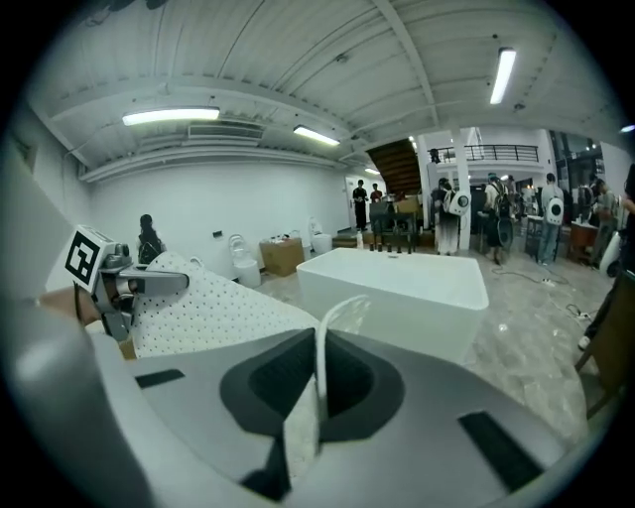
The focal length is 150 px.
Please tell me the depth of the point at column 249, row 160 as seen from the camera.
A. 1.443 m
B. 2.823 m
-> B
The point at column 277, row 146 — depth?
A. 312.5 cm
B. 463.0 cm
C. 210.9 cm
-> A
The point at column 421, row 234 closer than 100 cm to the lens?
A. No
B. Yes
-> A
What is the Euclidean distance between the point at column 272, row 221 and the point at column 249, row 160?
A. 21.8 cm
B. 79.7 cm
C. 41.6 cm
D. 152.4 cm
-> D
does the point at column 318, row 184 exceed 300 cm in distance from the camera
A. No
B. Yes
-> B
